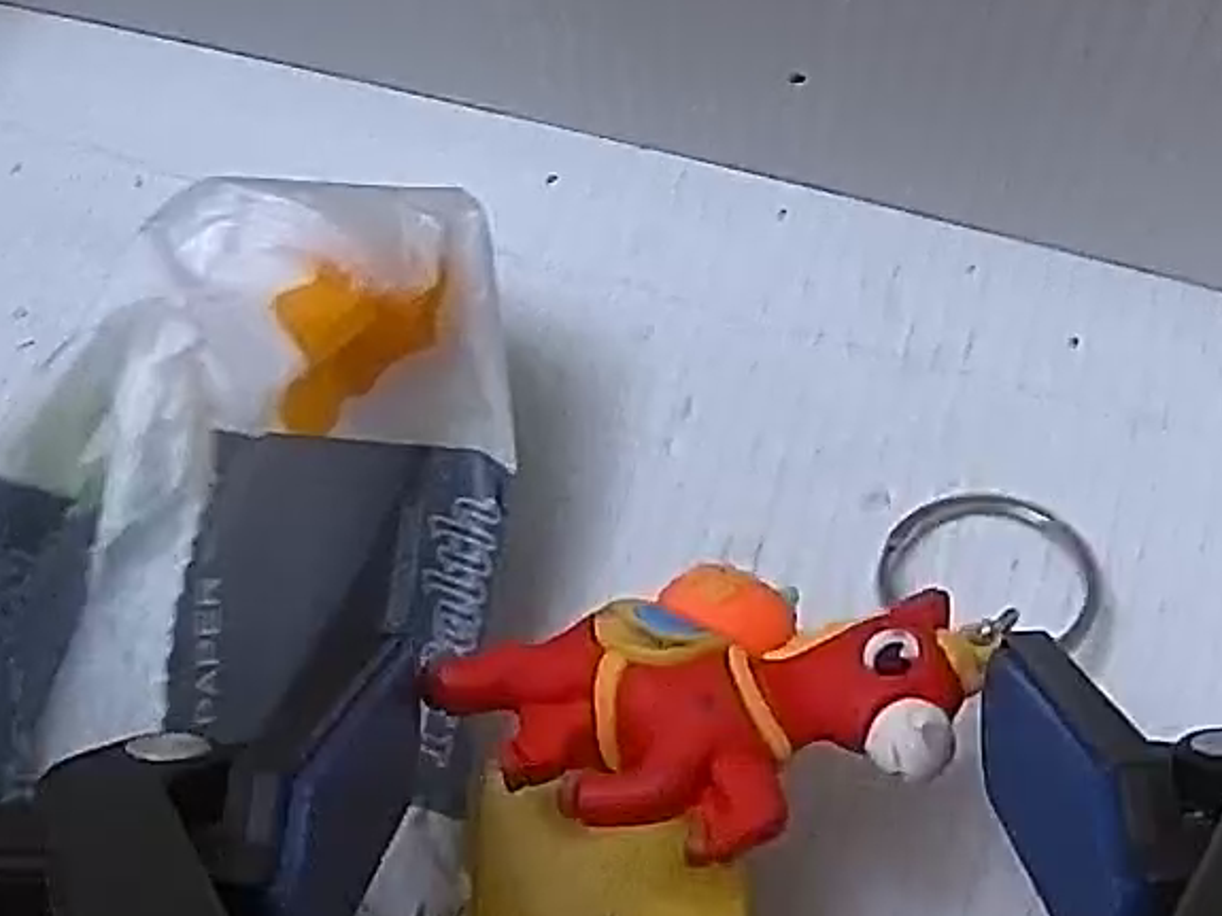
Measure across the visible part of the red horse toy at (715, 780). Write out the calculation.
Actual size ≈ 2.1 cm
Opposite edges: (710, 630), (719, 862)
Size in the image = √((719 − 710)² + (862 − 630)²) = 232 px
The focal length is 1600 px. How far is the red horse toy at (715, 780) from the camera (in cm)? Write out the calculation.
Depth = focal length × actual size / size in the image = 1600 × 2.1 / 232 = 14.5 cm
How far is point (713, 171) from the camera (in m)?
0.236
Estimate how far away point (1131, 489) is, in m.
0.214
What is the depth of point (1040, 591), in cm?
20.7
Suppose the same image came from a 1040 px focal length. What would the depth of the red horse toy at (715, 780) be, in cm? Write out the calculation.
Depth = focal length × actual size / size in the image = 1040 × 2.1 / 232 = 9.4 cm
